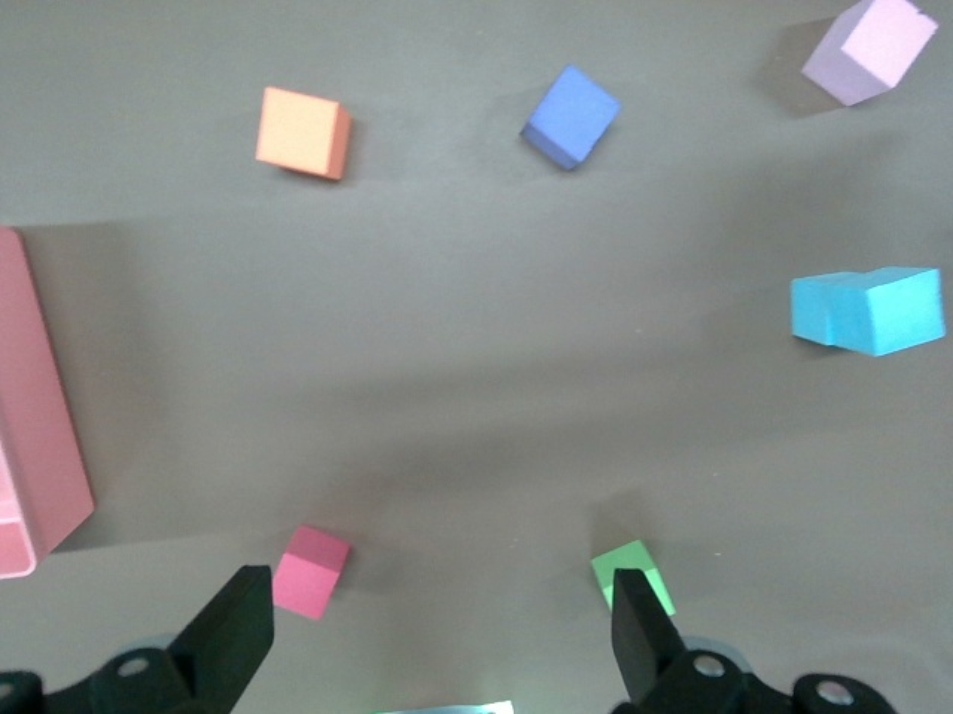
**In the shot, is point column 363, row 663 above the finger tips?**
no

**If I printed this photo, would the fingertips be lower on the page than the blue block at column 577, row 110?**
yes

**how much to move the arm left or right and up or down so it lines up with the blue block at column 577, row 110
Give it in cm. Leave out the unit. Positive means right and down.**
(9.1, -24.8)

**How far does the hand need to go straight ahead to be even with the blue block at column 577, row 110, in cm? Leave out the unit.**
34.8

